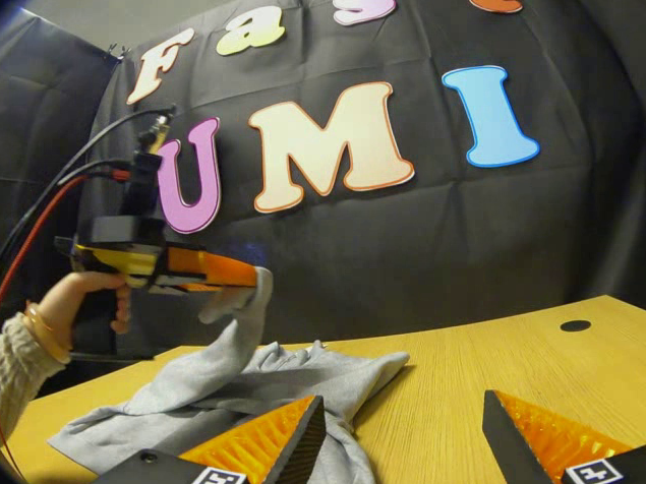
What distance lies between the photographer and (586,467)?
4.6 cm

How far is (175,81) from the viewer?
89.6cm

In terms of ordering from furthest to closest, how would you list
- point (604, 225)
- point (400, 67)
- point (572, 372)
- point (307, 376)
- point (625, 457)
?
point (400, 67), point (604, 225), point (307, 376), point (572, 372), point (625, 457)

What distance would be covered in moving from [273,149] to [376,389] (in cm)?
63.6

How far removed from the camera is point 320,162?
73.2 cm

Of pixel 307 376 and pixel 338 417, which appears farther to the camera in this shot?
pixel 307 376

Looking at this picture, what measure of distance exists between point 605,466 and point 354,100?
82.0 centimetres

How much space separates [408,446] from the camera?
25.5 cm

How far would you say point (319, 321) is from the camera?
2.420ft

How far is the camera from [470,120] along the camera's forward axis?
627 millimetres

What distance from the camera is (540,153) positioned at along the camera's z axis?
22.51 inches

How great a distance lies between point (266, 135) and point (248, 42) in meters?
0.432

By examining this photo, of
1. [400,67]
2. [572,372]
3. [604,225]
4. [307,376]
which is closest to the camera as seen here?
[572,372]

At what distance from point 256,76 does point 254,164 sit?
310mm

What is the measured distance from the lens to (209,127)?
0.816 metres

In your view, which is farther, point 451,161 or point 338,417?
point 451,161

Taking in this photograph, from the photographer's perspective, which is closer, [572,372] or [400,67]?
[572,372]

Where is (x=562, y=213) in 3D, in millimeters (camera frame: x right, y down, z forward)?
(497, -76, 551)

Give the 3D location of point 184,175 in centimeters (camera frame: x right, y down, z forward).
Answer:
(-40.1, -20.9, 84.9)

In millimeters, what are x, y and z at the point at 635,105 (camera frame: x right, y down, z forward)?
(770, -437, 475)

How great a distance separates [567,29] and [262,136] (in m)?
0.924

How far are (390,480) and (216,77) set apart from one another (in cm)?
109.2

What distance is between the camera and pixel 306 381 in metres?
0.433
